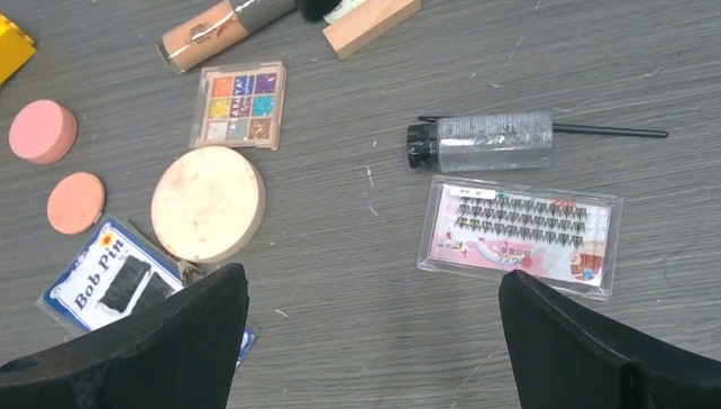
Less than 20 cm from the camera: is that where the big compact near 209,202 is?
No
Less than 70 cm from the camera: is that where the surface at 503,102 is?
Yes
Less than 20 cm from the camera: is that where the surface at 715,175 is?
No
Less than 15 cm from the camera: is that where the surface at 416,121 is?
No
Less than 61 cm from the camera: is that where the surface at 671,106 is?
Yes
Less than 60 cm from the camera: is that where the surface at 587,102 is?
Yes
